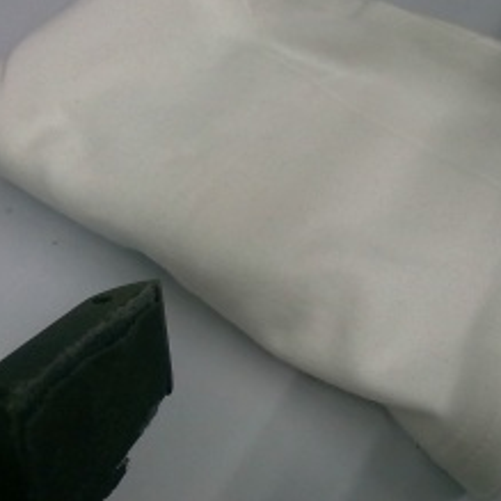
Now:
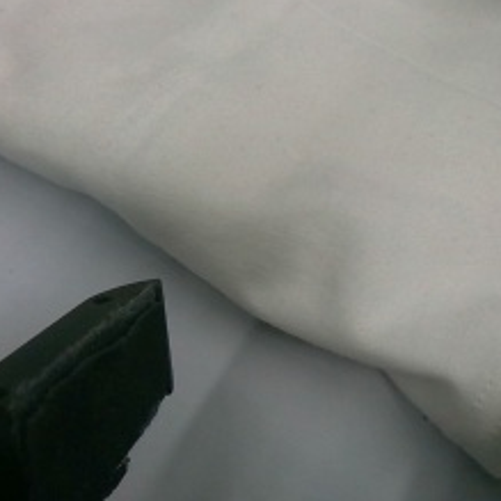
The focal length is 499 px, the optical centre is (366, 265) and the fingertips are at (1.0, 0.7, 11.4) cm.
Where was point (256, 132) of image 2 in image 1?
[282, 204]
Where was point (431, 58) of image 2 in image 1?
[430, 138]
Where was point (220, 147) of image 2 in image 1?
[253, 217]
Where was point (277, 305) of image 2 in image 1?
[296, 349]
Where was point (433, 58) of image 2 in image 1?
[432, 138]
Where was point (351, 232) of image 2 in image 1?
[358, 289]
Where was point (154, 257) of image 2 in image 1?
[194, 305]
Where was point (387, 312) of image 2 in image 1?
[387, 357]
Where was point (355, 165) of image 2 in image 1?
[363, 232]
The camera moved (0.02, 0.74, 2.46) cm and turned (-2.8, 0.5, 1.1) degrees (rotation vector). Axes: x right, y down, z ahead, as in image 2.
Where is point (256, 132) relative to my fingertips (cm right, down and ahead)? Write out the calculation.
Same point in image 1: (282, 204)
Lens distortion: small
Without the rotation = (282, 204) rotated by (2.8, -0.5, -1.1) degrees = (275, 181)
Shift in y = 181 - 132 = 49 px
Pixels from centre = 181 - 265 = -84 px
Depth = (focal length × move down - pixels from centre × move ahead) / shift = (499 × 0.74 - (-84) × 2.46) / 49 = (369.26 - (-206.64)) / 49 = 575.9 / 49 = 11.8 cm
Right of the camera = (x - centre x) × depth / focal length = (256 - 366) × 11.8 / 499 = -2.6 cm
Down from the camera = (y - centre y) × depth / focal length = (132 - 265) × 11.8 / 499 = -3.1 cm
Offset = (right, down, depth) - fingertips = (-2.6, -3.1, 11.8) - (1.0, 0.7, 11.4) = (-3.6, -3.8, 0.4) cm
Between the fingers? no
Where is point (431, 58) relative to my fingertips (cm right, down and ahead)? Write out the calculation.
Same point in image 1: (430, 138)
Lens distortion: small
Without the rotation = (430, 138) rotated by (2.8, -0.5, -1.1) degrees = (424, 111)
Shift in y = 111 - 58 = 53 px
Pixels from centre = 111 - 265 = -154 px
Depth = (focal length × move down - pixels from centre × move ahead) / shift = (499 × 0.74 - (-154) × 2.46) / 53 = (369.26 - (-378.84)) / 53 = 748.1 / 53 = 14.1 cm
Right of the camera = (x - centre x) × depth / focal length = (431 - 366) × 14.1 / 499 = 1.8 cm
Down from the camera = (y - centre y) × depth / focal length = (58 - 265) × 14.1 / 499 = -5.8 cm
Offset = (right, down, depth) - fingertips = (1.8, -5.8, 14.1) - (1.0, 0.7, 11.4) = (0.8, -6.5, 2.7) cm
Between the fingers? no
